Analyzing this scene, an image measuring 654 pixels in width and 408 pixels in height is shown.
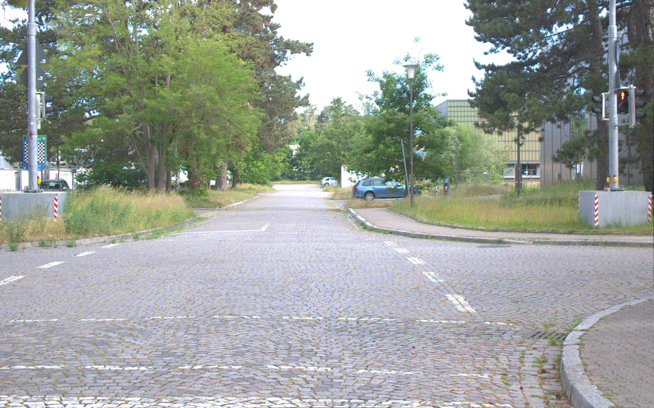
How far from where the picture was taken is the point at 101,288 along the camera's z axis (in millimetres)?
15503

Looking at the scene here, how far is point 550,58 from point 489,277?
1180 inches

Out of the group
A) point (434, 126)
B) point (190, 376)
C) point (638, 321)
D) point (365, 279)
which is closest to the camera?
point (190, 376)

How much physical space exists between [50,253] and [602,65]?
29.4 metres

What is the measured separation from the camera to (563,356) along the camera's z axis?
1036 cm

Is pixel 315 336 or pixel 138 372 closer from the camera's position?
pixel 138 372

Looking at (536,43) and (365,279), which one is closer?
(365,279)

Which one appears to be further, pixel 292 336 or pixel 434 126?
pixel 434 126

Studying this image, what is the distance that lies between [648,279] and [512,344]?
6.54 metres

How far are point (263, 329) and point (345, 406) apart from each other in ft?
11.6

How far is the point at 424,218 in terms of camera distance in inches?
1463

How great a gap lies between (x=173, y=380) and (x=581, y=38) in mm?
34813

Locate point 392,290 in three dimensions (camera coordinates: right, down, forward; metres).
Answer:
(0.88, 1.17, 15.09)

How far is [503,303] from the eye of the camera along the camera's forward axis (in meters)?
13.9

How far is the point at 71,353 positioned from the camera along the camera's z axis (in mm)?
9864

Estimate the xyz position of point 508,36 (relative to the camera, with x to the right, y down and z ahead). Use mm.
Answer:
(6800, -6016, 43317)

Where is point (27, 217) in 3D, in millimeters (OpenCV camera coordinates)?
(-6989, 419, 27422)

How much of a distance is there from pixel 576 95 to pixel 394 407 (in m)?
36.1

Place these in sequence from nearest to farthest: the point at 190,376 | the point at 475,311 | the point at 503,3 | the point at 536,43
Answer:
1. the point at 190,376
2. the point at 475,311
3. the point at 536,43
4. the point at 503,3

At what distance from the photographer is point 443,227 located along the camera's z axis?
32.8 metres

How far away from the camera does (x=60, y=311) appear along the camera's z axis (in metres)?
13.0

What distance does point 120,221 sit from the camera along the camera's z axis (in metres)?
29.5

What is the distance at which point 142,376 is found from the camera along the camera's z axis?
8.94 meters
